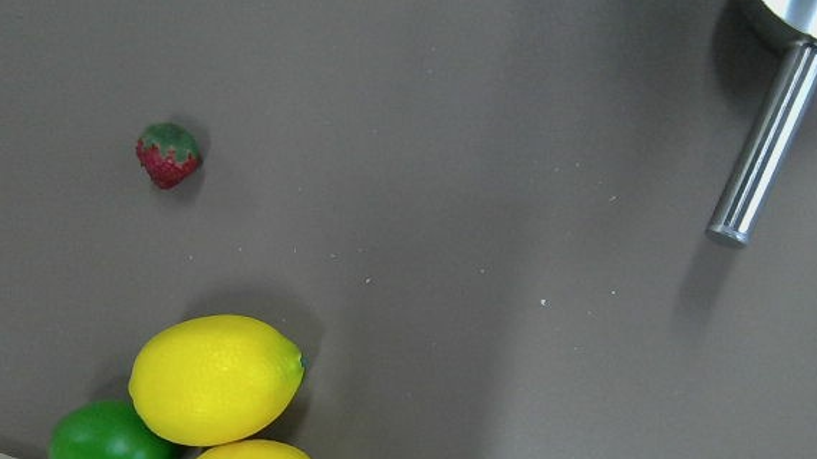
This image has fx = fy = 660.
1. Do you know how wide the strawberry at (x=167, y=151) is?
3.0 cm
